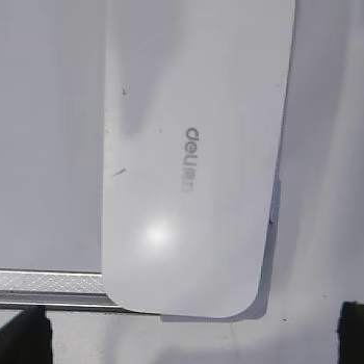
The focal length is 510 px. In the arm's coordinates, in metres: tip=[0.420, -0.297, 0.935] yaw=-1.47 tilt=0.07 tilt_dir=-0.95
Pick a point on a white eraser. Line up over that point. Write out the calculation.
White eraser: at (192, 156)
Spot straight below the gripper: (177, 222)
Gap right in the image: about 0.006 m
Gap up in the image: about 0.025 m
Image right, in the arm's axes = (cos(yaw), sin(yaw)) = (cos(-1.47), sin(-1.47)) = (0.101, -0.995)
Image up, in the arm's axes = (-sin(yaw), cos(yaw)) = (0.995, 0.101)
Move = gap right * image right + gap up * image up = 0.006 * (0.101, -0.995) + 0.025 * (0.995, 0.101) = (0.025, -0.003) m
Goal = tip + move = (0.420, -0.297) + (0.025, -0.003) = (0.445, -0.300) m
Length of the move = sqrt(0.025^2 + (-0.003)^2) = 0.025 m
Lined up before moving (within 0.02 m)? 0.025 >= 0.02, so no
